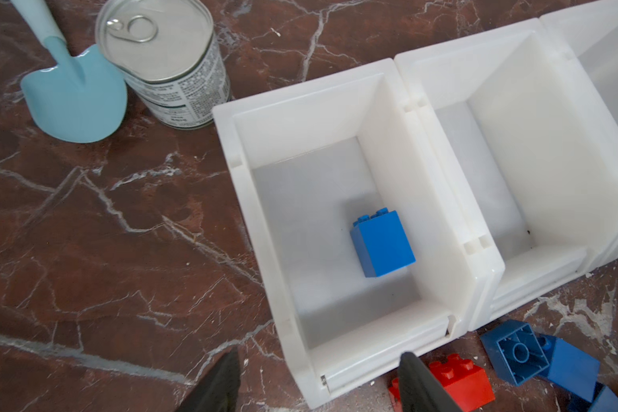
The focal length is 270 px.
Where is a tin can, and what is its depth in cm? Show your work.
Location: (154, 30)
Endpoints: (129, 86), (211, 17)
Span in pixels = sqrt((211 - 129)**2 + (86 - 17)**2) = 107 px
True span ~ 7.4 cm
Distance = focal length * true span / span in pixels = 270 * 7.4 / 107 = 18.7 cm
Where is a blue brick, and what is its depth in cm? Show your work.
Location: (573, 368)
Endpoints: (556, 384), (576, 347)
Span in pixels = sqrt((576 - 556)**2 + (384 - 347)**2) = 42 px
True span ~ 3.2 cm
Distance = focal length * true span / span in pixels = 270 * 3.2 / 42 = 20.6 cm
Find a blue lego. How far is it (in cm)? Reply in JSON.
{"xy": [385, 253], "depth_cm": 19.5}
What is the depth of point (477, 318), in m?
0.180
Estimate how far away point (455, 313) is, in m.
0.180
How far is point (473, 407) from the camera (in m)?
0.183
